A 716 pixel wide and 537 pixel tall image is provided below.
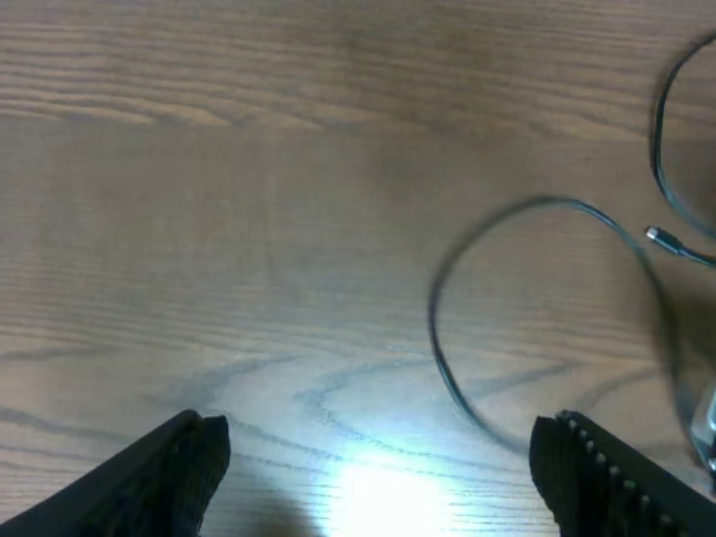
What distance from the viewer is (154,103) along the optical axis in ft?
1.31

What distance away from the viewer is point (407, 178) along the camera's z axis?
1.269 feet

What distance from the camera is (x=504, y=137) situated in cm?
38.6

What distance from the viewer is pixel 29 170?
15.67 inches

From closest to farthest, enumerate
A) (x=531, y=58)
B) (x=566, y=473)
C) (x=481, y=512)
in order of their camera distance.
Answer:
(x=566, y=473) < (x=481, y=512) < (x=531, y=58)

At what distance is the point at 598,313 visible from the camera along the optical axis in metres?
0.37

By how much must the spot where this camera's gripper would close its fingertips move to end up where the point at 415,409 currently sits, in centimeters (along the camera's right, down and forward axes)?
(4.1, 7.5, 27.9)

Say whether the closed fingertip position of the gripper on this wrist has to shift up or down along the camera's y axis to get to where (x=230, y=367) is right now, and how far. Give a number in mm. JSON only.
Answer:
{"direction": "down", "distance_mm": 43}

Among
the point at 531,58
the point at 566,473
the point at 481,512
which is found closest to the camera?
the point at 566,473

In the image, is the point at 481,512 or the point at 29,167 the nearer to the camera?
the point at 481,512

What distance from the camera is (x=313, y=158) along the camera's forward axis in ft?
1.28

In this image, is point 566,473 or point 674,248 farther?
point 674,248

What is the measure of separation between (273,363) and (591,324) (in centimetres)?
25.2

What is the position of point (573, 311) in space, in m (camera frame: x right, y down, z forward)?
(0.171, 0.034, 0.375)

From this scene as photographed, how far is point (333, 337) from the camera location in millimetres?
380

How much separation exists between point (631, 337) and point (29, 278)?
478mm

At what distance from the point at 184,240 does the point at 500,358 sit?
0.871 feet

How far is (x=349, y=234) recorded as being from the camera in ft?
1.26

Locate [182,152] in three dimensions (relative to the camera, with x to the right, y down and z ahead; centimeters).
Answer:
(-14.0, -9.2, 39.4)

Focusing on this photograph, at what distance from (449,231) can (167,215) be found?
0.22m

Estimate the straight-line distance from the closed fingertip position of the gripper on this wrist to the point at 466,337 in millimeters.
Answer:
293

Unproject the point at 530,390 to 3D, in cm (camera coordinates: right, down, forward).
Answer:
(13.5, 9.5, 37.2)

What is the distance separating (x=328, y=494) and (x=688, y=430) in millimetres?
285

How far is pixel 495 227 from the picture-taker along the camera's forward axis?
38.2 cm

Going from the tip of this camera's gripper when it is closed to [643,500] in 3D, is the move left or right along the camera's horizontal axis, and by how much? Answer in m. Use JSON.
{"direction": "right", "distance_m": 0.034}

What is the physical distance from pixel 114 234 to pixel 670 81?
1.540 feet
